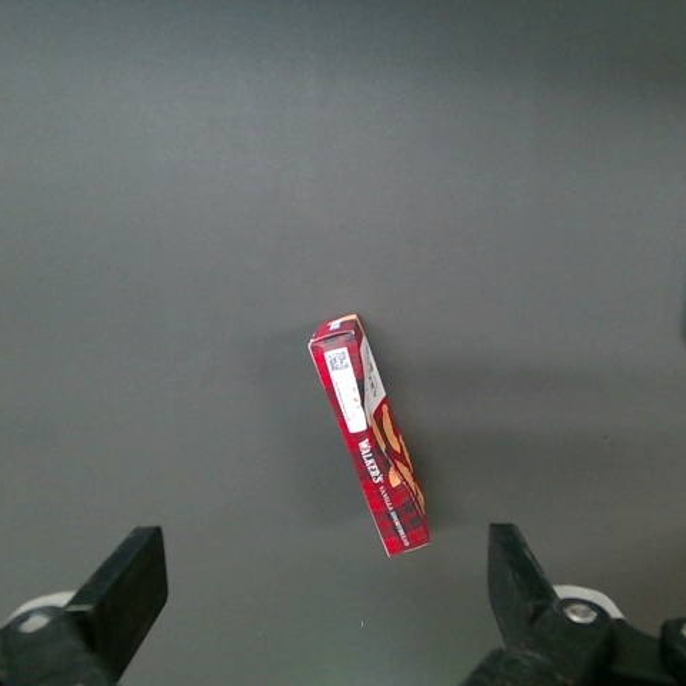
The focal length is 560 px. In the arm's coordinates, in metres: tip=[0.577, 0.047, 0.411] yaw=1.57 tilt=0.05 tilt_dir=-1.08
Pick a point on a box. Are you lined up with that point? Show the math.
Box: pixel (372, 436)
Spot straight below the gripper: (366, 325)
Gap right in the picture ≈ 0.007 m
Gap up in the picture ≈ -0.083 m
Picture right, in the arm's axes = (cos(yaw), sin(yaw)) = (cos(1.57), sin(1.57)) = (0.001, 1.000)
Picture up, in the arm's axes = (-sin(yaw), cos(yaw)) = (-1.000, 0.001)
Move = gap right · picture right + gap up · picture up = 0.007 · (0.001, 1.000) + (-0.083) · (-1.000, 0.001) = (0.083, 0.007) m
New position = tip + move = (0.577, 0.047) + (0.083, 0.007) = (0.660, 0.054) m
Distance to move = √(0.083² + 0.007²) = 0.083 m
Lined up (within 0.02 m)? 0.083 ≥ 0.02, so no
